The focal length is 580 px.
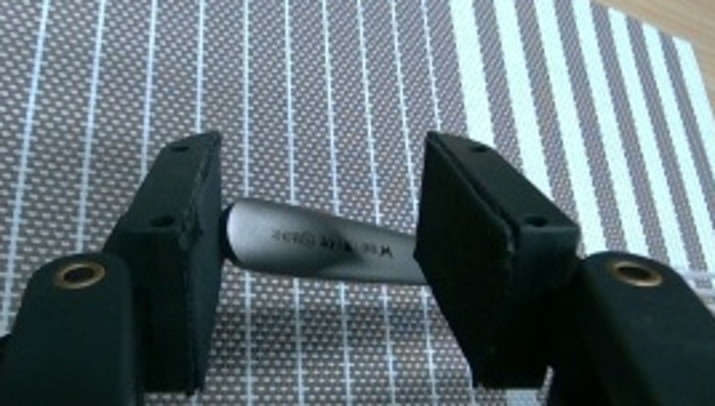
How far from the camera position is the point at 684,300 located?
7.4cm

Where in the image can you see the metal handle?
(321, 244)

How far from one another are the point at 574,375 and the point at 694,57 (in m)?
0.267

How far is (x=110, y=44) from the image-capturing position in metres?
0.136

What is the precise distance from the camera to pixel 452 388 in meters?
0.157

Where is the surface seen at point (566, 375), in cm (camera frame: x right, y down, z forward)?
(2.7, 2.3, 8.0)

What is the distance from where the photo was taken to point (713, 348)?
0.067 meters

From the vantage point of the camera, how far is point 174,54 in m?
0.145

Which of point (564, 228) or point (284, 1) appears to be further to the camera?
point (284, 1)

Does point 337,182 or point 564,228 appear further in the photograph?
point 337,182

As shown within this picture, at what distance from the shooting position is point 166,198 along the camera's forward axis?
82 mm

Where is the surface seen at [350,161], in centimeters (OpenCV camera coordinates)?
(-0.2, -1.2, 16.3)

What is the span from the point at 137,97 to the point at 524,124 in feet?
0.435

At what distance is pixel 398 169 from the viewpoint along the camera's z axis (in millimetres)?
172

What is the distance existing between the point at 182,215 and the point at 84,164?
6.0 cm

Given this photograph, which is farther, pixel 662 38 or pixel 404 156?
pixel 662 38

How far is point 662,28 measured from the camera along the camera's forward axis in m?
0.287

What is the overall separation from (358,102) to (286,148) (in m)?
0.030
